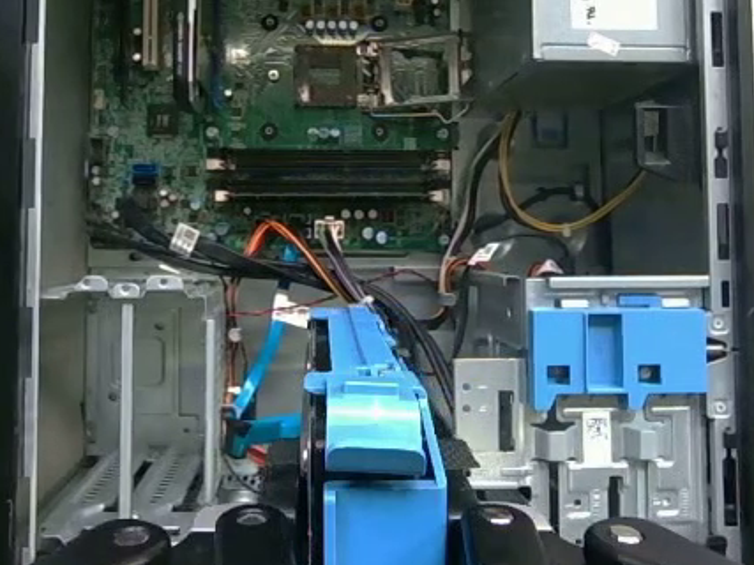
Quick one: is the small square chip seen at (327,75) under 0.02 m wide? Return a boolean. False
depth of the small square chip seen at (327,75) 47.6 cm.
